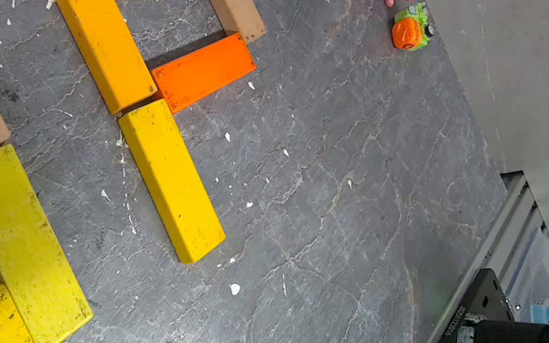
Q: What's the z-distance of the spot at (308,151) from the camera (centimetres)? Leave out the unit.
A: 35.2
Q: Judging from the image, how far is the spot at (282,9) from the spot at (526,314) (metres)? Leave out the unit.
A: 0.442
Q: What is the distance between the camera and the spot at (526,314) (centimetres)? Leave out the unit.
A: 56.4
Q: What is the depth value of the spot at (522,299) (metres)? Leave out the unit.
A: 0.569
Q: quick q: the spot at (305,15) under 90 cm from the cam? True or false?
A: true
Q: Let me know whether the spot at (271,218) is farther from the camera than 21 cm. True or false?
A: true
